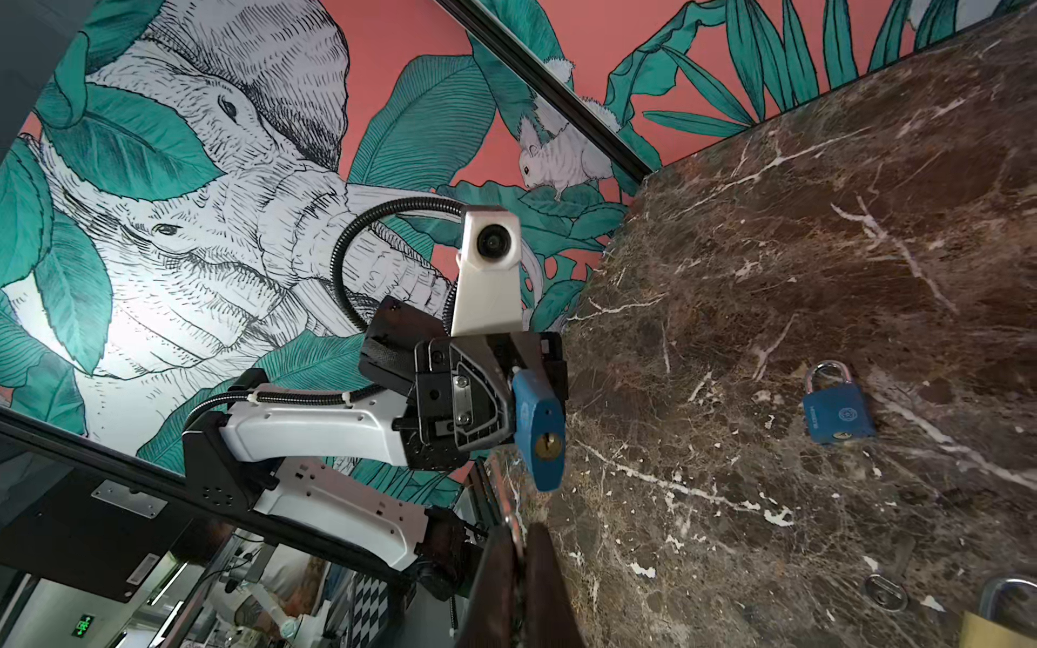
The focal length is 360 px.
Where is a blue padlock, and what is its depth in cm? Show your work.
Location: (833, 408)
Opposite edges: (819, 362), (845, 439)
Apparent size = √((845 − 819)² + (439 − 362)²) = 81 px
Real size ≈ 6.4 cm
Depth = focal length × real size ÷ apparent size = 360 × 6.4 ÷ 81 = 28.4 cm
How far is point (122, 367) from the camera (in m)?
0.646
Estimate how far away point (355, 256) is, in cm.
72.1
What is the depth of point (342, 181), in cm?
69.8
